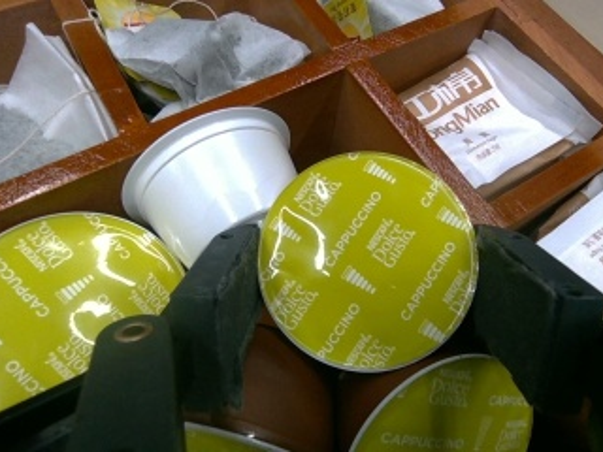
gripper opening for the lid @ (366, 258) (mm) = 44
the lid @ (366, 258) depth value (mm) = 83
